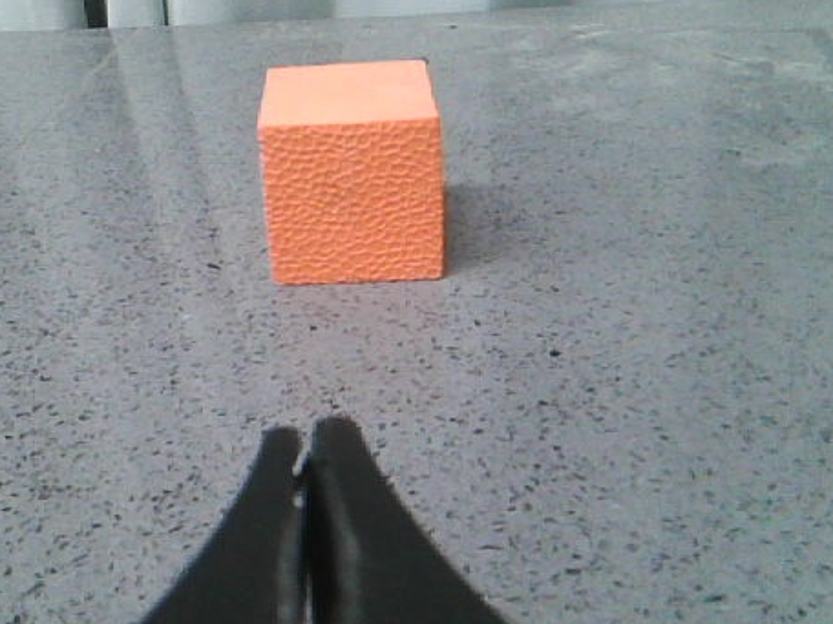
Query: The distance from the gripper fingertips to the orange block is what? I need it in cm. Round it. Number only.
Result: 19
